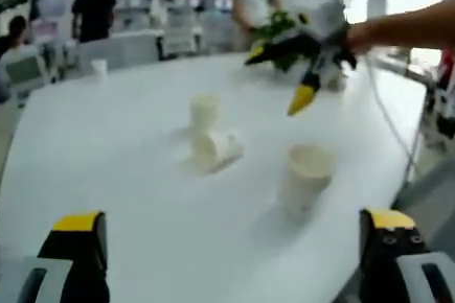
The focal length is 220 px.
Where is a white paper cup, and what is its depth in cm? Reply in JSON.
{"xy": [217, 149], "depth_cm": 41.4}
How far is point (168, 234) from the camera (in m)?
0.286
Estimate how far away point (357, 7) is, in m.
4.760
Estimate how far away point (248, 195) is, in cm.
37.0
